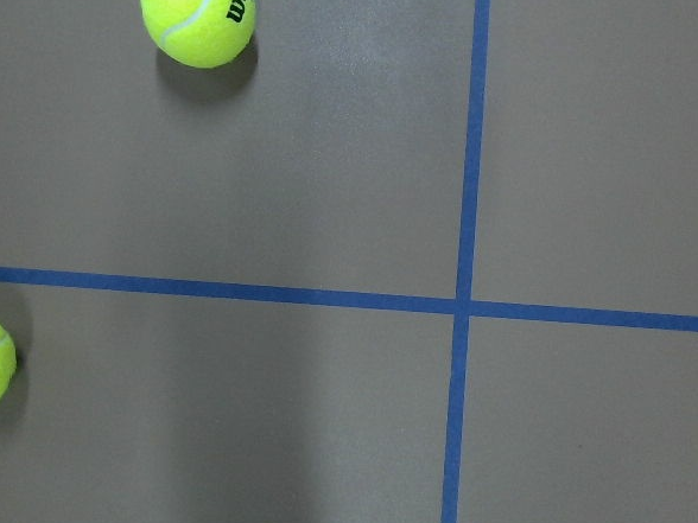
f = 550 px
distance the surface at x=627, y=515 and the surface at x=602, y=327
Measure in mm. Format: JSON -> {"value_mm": 122}
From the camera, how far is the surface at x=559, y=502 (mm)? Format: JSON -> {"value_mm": 360}
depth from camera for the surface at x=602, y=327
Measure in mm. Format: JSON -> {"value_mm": 363}
